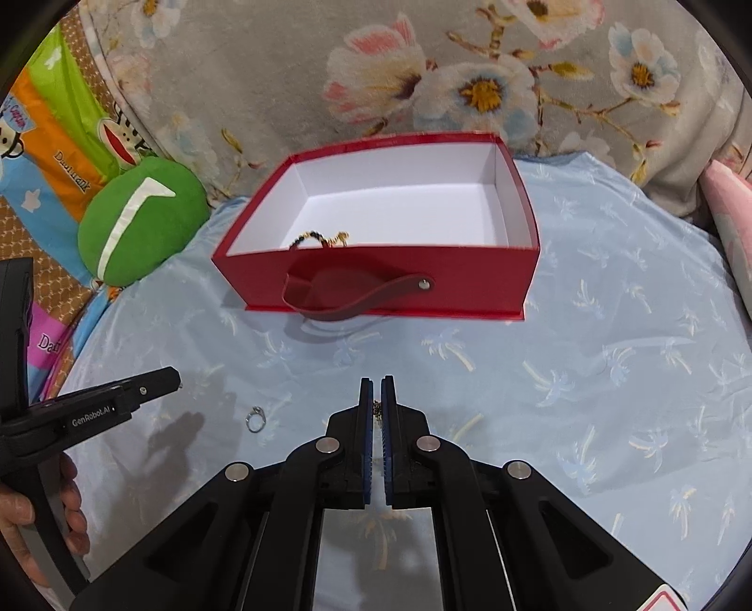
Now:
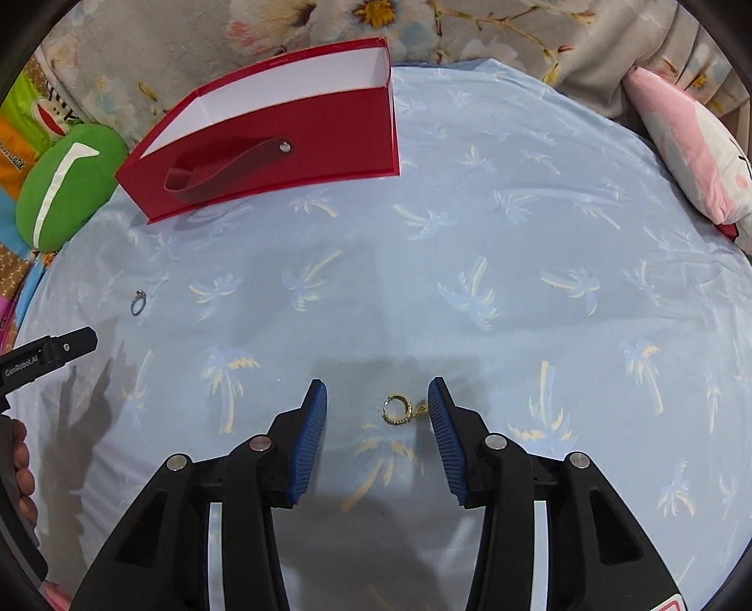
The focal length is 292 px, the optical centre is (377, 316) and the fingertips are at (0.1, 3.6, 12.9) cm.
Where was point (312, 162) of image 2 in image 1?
[446, 299]
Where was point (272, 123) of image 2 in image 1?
[415, 261]
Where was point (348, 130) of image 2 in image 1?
[490, 279]
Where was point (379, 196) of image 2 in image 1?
[508, 347]
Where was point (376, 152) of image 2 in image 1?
[510, 297]
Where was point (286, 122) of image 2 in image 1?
[430, 263]
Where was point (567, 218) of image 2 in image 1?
[655, 371]
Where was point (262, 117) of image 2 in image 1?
[406, 253]
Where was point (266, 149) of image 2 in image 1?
[404, 284]
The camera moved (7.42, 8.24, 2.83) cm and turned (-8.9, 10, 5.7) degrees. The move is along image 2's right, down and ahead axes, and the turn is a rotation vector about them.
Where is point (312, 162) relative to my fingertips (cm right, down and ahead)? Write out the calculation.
Match in image 1: (446, 299)
Lens distortion: too large to triangulate
Depth ≈ 24.2 cm
Right of the camera ≈ -6.1 cm
Down from the camera ≈ -14.4 cm
From the fingertips = (right, down, depth) - fingertips = (-6.1, -14.4, 24.2) - (0.1, 3.6, 12.9) = (-6.2, -18.0, 11.3) cm
Between the fingers? no
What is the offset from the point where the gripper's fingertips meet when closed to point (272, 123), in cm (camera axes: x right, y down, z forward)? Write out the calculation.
Match in image 1: (415, 261)
Lens distortion: too large to triangulate
Depth ≈ 19.8 cm
Right of the camera ≈ -9.0 cm
Down from the camera ≈ -16.4 cm
From the fingertips = (right, down, depth) - fingertips = (-9.0, -16.4, 19.8) - (0.1, 3.6, 12.9) = (-9.1, -20.0, 6.9) cm
Between the fingers? no
